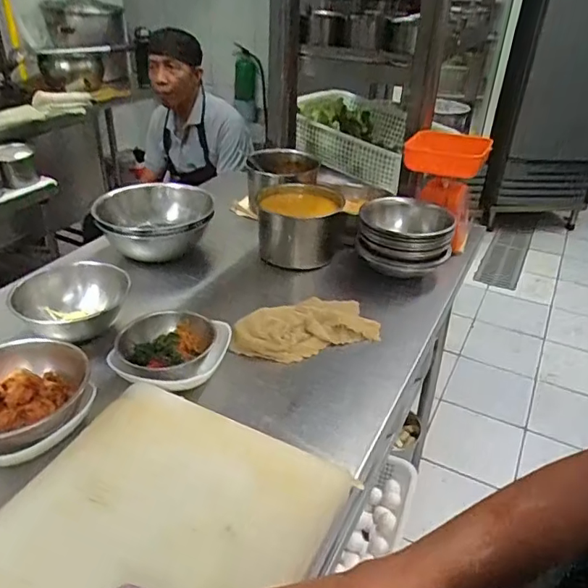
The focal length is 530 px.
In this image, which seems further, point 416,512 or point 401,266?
point 416,512

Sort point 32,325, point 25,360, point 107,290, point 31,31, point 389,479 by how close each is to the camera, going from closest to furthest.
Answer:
point 25,360 → point 32,325 → point 107,290 → point 389,479 → point 31,31

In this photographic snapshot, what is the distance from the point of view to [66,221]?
7.714 feet

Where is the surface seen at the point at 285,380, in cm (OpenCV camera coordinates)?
(-1.2, 12.4, 75.2)

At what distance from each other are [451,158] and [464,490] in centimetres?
108.9

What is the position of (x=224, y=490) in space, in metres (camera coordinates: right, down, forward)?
(-0.074, 0.207, 0.554)

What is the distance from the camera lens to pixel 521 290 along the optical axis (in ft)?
8.765

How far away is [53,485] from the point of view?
555 mm

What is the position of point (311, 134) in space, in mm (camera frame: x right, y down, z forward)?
(45, -406, 1339)

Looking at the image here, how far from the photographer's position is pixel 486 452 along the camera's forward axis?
6.221ft

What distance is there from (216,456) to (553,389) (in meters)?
1.788

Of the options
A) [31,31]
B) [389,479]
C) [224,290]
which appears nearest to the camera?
[224,290]

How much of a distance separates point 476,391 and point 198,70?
1.511 metres

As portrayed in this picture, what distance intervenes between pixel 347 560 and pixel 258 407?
66.3 cm

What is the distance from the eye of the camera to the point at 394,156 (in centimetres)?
124.5

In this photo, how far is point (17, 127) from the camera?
5.892 ft

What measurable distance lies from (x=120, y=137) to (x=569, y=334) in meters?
2.277

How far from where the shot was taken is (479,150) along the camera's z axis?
102.7 centimetres

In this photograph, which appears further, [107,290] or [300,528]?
[107,290]

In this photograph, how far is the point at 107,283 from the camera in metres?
0.873

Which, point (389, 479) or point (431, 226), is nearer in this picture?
point (431, 226)

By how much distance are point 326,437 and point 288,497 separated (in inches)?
4.94

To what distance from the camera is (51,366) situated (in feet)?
2.230
